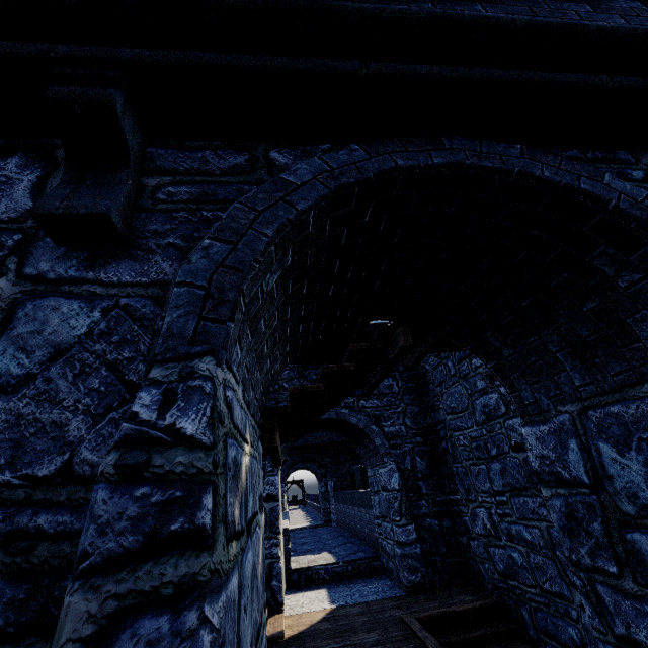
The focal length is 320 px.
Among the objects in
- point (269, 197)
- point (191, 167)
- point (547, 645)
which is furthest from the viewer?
point (547, 645)

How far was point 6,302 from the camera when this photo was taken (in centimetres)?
143

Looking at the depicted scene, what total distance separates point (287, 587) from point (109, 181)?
10833 millimetres

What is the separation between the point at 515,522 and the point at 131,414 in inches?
289

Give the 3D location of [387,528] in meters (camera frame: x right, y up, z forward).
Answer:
(1.69, -5.44, 8.64)

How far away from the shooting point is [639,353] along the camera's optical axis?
231cm

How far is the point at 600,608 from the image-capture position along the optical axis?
2730 millimetres

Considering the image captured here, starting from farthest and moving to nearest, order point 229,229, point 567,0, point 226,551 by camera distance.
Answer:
point 567,0 > point 229,229 > point 226,551

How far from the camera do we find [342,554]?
10391 mm

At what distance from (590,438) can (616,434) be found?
237 millimetres

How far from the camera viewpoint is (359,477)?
47.9 feet

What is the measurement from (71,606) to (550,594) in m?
7.30

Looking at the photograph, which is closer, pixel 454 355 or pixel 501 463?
pixel 501 463

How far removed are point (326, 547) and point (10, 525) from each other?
43.7 feet

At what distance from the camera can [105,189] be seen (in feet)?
5.22

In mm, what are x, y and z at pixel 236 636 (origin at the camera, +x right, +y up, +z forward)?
(-337, -1201, 1246)

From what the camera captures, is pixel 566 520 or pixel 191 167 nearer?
pixel 191 167

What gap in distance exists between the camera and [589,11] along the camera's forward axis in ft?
7.84

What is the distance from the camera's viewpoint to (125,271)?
1.56 metres

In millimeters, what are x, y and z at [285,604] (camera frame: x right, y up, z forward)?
(-942, -6788, 7828)

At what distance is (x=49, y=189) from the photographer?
1745mm

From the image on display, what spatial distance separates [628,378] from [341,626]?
6.87 m

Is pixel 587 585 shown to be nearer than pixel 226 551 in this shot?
No
